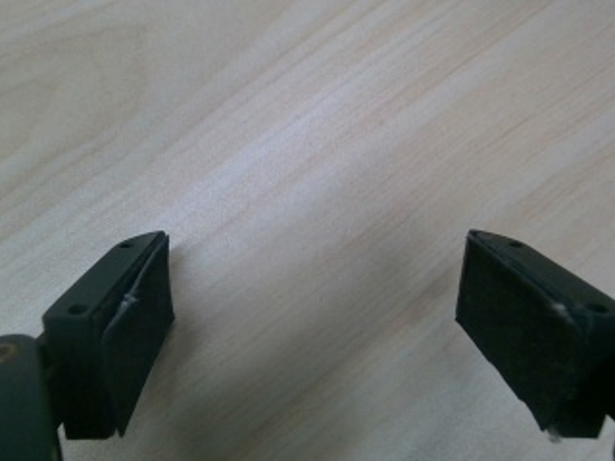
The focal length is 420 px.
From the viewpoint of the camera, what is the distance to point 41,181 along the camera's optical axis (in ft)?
0.341

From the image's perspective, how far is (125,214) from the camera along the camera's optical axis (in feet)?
0.349

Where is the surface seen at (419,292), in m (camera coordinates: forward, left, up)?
(0.118, -0.031, -0.017)

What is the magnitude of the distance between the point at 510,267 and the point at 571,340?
1.7cm

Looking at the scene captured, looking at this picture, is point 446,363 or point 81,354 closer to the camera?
point 81,354

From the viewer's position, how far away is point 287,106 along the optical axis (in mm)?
120

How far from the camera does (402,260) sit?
11.8 cm

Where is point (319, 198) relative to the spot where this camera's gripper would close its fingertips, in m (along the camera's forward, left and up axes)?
(0.003, -0.003, 0.016)

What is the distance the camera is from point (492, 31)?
0.138m

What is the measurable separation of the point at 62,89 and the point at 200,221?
5.3cm

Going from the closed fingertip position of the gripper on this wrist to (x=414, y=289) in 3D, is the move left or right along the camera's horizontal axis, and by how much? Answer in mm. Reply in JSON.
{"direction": "right", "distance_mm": 29}

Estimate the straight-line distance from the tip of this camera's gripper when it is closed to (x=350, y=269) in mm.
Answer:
11

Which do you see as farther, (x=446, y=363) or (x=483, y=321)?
(x=446, y=363)

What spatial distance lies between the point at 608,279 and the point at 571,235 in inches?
0.64

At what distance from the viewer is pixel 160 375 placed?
101 mm

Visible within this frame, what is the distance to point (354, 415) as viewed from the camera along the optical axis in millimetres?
109

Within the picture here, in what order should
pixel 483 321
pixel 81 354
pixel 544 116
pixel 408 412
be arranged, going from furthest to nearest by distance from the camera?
pixel 544 116, pixel 408 412, pixel 483 321, pixel 81 354

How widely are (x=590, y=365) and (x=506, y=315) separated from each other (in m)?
0.017

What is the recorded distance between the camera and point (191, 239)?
0.108 meters

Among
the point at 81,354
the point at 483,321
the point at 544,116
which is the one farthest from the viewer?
the point at 544,116

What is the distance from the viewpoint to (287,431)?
10.5 cm

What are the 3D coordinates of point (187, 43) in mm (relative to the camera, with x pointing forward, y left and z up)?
(118, 35, 54)

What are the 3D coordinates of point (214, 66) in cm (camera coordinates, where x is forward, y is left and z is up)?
(11.9, 2.7, 4.8)

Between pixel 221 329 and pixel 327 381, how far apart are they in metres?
0.031

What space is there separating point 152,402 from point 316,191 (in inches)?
2.73

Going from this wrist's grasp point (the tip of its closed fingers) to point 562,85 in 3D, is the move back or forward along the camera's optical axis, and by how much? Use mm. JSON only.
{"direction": "forward", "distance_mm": 25}

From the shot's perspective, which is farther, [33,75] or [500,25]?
[500,25]
